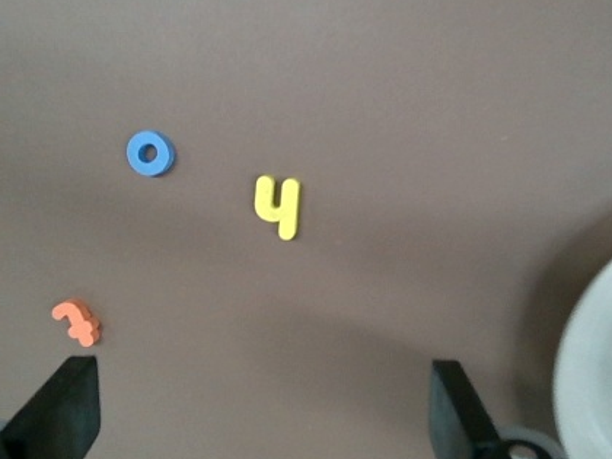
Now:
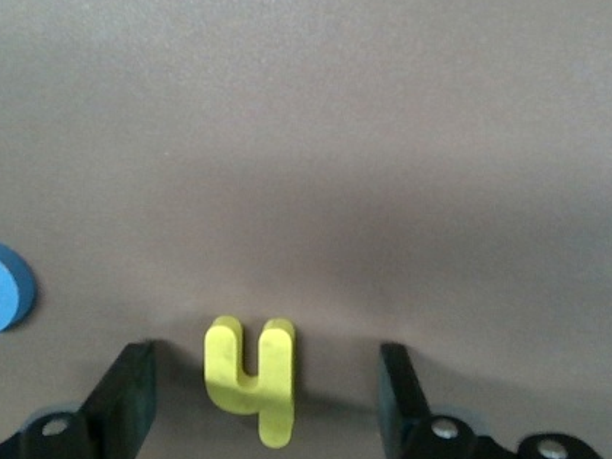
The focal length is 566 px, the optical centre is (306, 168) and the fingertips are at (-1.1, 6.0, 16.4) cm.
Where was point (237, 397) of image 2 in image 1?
[269, 213]
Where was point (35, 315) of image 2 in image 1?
[174, 168]
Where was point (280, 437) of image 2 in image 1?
[289, 234]
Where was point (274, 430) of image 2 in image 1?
[286, 231]
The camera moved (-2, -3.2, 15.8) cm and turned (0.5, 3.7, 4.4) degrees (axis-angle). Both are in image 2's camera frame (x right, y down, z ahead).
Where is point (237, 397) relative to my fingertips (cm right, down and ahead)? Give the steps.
In image 1: (269, 213)
Lens distortion: small
Corrected for the turn = (269, 213) rotated by (-0.5, -3.7, -4.4) degrees = (236, 222)
Parallax in y = 222 - 397 = -175 px
Pixels from centre = 222 - 168 = 54 px
Depth = (focal length * move down - pixels from centre * move ahead) / parallax = (566 * (-3.2) - 54 * 15.8) / (-175) = (-1811.2 - 853.2) / (-175) = -2664.4 / (-175) = 15.2 cm
Right of the camera = (x - centre x) * depth / focal length = (237 - 306) * 15.2 / 566 = -1.9 cm
Down from the camera = (y - centre y) * depth / focal length = (397 - 168) * 15.2 / 566 = 6.1 cm
Offset = (right, down, depth) - fingertips = (-1.9, 6.1, 15.2) - (-1.1, 6.0, 16.4) = (-0.8, 0.1, -1.2) cm
Between the fingers? yes
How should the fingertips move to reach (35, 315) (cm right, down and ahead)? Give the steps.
In image 1: (174, 168)
Lens distortion: small
Corrected for the turn = (174, 168) rotated by (-0.5, -3.7, -4.4) degrees = (135, 185)
Parallax in y = 185 - 315 = -130 px
Pixels from centre = 185 - 168 = 17 px
Depth = (focal length * move down - pixels from centre * move ahead) / parallax = (566 * (-3.2) - 17 * 15.8) / (-130) = (-1811.2 - 268.6) / (-130) = -2079.8 / (-130) = 16.0 cm
Right of the camera = (x - centre x) * depth / focal length = (35 - 306) * 16.0 / 566 = -7.7 cm
Down from the camera = (y - centre y) * depth / focal length = (315 - 168) * 16.0 / 566 = 4.2 cm
Offset = (right, down, depth) - fingertips = (-7.7, 4.2, 16.0) - (-1.1, 6.0, 16.4) = (-6.6, -1.8, -0.4) cm
Between the fingers? no
